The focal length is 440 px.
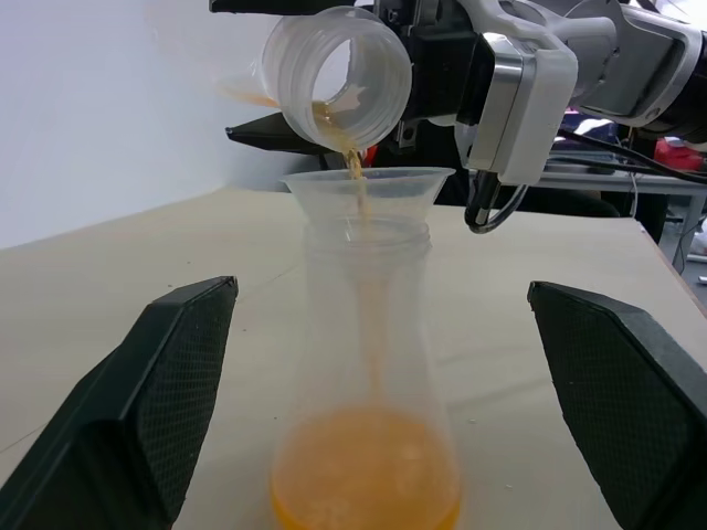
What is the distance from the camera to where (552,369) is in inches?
3.56

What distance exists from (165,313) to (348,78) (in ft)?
0.417

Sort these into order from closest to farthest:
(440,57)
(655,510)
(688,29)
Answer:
(655,510) < (440,57) < (688,29)

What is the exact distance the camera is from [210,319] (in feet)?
0.267

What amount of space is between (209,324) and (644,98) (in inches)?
11.60

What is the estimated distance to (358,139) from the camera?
170 millimetres

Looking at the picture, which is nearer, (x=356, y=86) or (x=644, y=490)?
(x=644, y=490)

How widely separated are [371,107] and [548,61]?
0.063 meters

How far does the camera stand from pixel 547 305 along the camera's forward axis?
94 millimetres

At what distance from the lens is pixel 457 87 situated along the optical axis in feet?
0.551

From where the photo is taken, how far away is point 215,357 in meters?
0.084

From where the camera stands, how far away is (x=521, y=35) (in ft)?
0.527

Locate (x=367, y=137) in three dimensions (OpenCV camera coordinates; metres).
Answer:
(0.005, -0.050, 0.169)

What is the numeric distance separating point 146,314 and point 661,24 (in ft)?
0.997

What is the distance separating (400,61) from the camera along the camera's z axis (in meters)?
0.156

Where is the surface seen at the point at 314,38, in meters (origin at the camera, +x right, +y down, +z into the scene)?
(-0.014, -0.082, 0.154)

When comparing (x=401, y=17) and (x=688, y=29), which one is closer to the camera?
(x=401, y=17)
